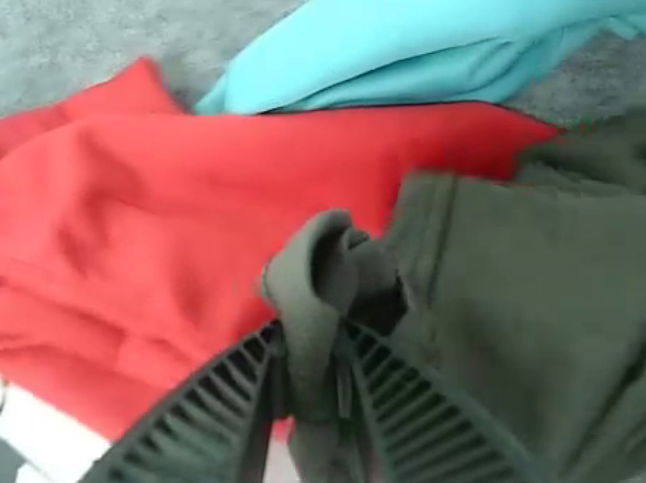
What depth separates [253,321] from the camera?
197 mm

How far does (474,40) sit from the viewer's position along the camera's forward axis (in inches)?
7.88

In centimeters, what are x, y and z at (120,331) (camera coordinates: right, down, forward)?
(-5.8, 2.6, 18.8)

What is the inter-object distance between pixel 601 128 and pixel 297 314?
0.15m

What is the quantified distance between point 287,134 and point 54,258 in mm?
83

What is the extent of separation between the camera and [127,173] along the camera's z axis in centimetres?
21.2

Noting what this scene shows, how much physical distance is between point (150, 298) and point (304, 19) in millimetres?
106

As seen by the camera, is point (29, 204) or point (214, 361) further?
point (29, 204)

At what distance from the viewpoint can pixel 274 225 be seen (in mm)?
222

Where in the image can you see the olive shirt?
[566,274]

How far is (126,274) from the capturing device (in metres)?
0.19

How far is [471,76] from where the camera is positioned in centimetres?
21.7

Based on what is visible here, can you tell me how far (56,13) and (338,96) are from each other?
15.6 cm

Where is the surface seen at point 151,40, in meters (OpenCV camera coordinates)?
(-0.075, -0.088, 0.285)

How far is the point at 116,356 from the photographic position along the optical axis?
0.19 meters

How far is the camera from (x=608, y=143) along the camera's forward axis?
0.22 m

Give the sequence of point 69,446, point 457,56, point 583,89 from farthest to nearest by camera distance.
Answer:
point 583,89, point 457,56, point 69,446

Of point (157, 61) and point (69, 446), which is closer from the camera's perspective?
point (69, 446)
